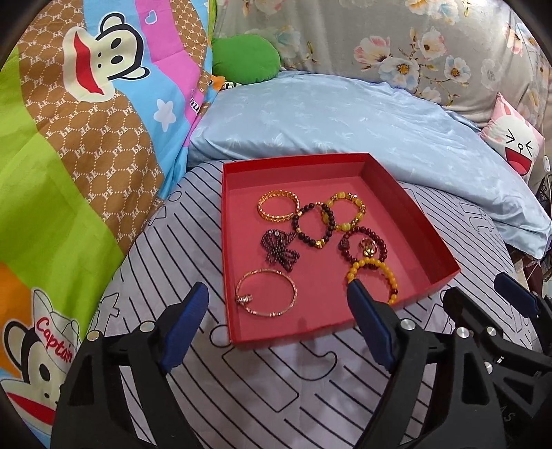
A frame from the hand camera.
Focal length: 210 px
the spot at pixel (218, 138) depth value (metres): 0.381
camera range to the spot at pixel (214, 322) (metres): 0.188
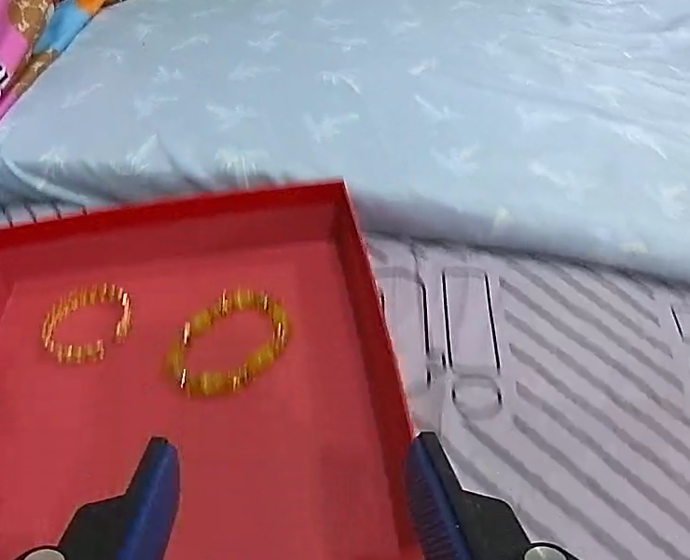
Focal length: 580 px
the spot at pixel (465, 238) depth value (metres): 0.369
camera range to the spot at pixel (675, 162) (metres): 0.408
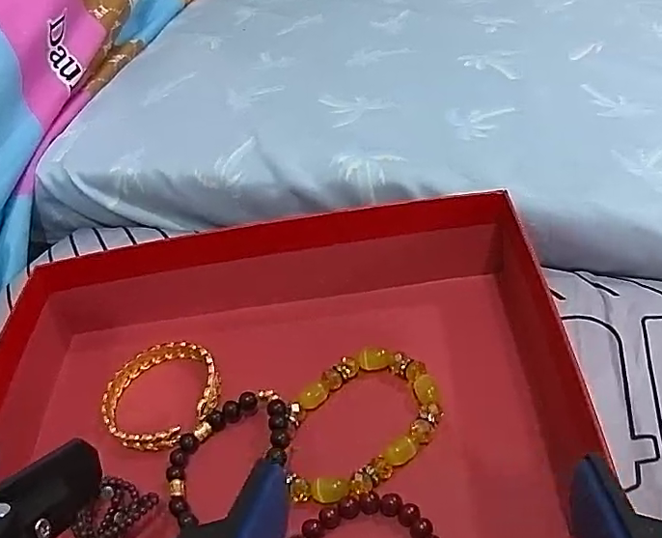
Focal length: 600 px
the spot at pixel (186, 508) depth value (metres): 0.213
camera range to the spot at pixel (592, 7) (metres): 0.488
